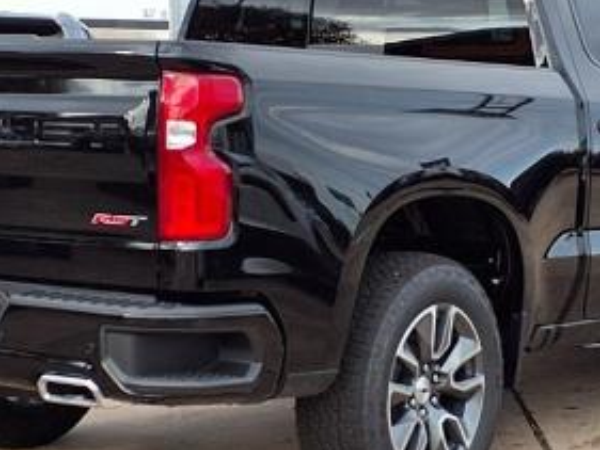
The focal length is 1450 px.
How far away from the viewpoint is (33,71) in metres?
3.94

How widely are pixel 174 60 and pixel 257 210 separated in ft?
1.48

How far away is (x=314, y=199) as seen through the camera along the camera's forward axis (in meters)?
3.97

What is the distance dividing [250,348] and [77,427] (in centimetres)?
217

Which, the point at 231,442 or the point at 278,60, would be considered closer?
the point at 278,60

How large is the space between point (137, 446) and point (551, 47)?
214 centimetres

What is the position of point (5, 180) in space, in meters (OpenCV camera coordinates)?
(-0.81, -0.12, 4.02)

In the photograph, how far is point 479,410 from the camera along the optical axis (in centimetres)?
461

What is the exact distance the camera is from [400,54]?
5.23 metres

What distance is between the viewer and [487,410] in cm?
463

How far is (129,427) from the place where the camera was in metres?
5.80

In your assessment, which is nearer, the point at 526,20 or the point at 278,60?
the point at 278,60

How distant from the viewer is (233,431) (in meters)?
5.71

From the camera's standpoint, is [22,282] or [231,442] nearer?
[22,282]

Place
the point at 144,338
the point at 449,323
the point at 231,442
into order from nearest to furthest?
the point at 144,338 → the point at 449,323 → the point at 231,442

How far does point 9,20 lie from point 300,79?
319 inches

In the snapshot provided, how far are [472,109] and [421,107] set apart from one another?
10.0 inches

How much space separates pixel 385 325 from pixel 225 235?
0.68 m

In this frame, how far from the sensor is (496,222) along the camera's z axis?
15.5 ft

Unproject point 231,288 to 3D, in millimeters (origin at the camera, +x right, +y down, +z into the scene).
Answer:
(-179, 168, 3803)

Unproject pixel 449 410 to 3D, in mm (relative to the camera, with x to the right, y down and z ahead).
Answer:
(474, 588, 4577)

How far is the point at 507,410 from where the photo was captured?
6.03 metres

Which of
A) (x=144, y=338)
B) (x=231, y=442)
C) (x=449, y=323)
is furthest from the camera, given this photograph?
(x=231, y=442)
